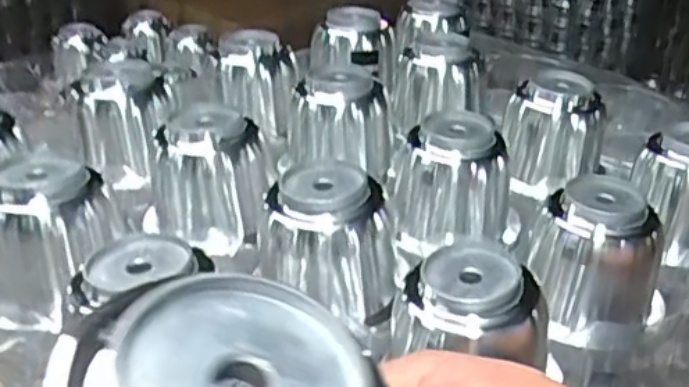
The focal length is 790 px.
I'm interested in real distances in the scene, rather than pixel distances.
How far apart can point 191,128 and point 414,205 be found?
0.145 metres

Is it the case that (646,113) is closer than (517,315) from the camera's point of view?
No

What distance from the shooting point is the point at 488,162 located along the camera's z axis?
1.563 ft

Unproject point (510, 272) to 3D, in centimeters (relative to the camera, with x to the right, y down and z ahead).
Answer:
(7.6, 3.6, 35.3)

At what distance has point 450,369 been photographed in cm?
21.5

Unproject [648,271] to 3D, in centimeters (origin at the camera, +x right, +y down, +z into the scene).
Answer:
(16.9, 4.4, 42.3)

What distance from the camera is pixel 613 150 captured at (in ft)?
2.155

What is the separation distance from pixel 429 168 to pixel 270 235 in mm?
115

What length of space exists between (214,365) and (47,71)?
1.128 m

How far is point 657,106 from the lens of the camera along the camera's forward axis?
695 mm

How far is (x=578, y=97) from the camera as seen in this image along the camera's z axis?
1.763 ft

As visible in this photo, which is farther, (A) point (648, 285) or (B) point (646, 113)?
(B) point (646, 113)

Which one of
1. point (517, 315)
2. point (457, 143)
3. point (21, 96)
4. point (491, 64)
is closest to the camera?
point (517, 315)

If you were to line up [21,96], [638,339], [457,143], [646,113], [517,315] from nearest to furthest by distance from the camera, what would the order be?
[517,315]
[638,339]
[457,143]
[646,113]
[21,96]

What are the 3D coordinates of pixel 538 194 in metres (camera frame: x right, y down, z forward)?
(0.137, 0.001, 0.545)

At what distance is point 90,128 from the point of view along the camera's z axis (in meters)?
0.571

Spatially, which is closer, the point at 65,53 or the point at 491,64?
the point at 491,64

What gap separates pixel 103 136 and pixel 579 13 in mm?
2484

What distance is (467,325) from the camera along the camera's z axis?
1.097ft

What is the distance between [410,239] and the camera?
496 mm

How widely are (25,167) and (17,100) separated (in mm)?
759

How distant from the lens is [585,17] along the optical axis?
9.050 ft

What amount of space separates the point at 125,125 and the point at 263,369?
0.453 m
